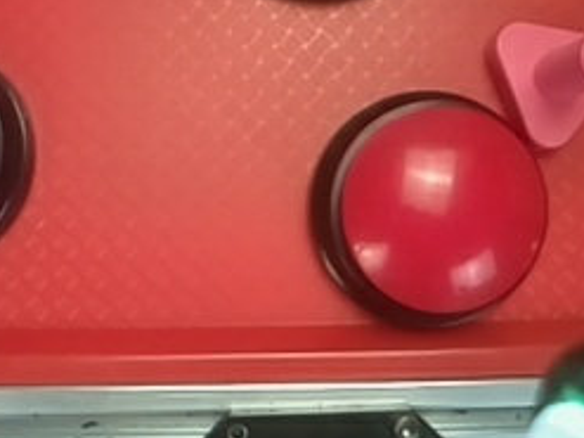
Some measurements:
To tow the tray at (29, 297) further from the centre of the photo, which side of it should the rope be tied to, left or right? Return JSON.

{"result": "left"}

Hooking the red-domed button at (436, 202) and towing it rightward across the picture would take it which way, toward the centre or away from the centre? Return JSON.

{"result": "away from the centre"}

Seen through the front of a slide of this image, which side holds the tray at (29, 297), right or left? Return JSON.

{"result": "left"}

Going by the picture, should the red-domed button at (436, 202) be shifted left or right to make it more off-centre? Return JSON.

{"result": "right"}

